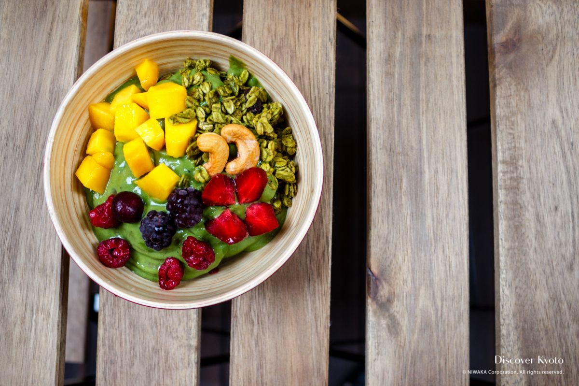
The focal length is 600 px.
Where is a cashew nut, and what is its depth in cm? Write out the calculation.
Location: (242, 148)
Opposite edges: (235, 124), (245, 170)
Span in pixels = sqrt((245 - 235)^2 + (170 - 124)^2) = 47 px
Real span: about 2.6 cm
Depth = focal length * real span / span in pixels = 600 * 2.6 / 47 = 33.2 cm
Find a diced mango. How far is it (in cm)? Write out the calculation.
Location: (158, 182)
Opposite edges: (143, 189), (176, 174)
Span in pixels = sqrt((176 - 143)^2 + (189 - 174)^2) = 36 px
Real span: about 2.0 cm
Depth = focal length * real span / span in pixels = 600 * 2.0 / 36 = 33.3 cm
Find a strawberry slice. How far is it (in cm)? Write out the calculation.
Location: (227, 228)
Opposite edges: (206, 222), (246, 233)
Span in pixels = sqrt((246 - 206)^2 + (233 - 222)^2) = 41 px
Real span: about 2.3 cm
Depth = focal length * real span / span in pixels = 600 * 2.3 / 41 = 33.7 cm
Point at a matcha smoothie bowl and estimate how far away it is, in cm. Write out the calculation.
Location: (183, 170)
Opposite edges: (79, 265), (285, 75)
Span in pixels = sqrt((285 - 79)^2 + (265 - 75)^2) = 280 px
Real span: about 15.8 cm
Depth = focal length * real span / span in pixels = 600 * 15.8 / 280 = 33.9 cm
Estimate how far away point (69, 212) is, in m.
0.34
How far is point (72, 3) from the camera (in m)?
0.39
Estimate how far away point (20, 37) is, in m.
0.39
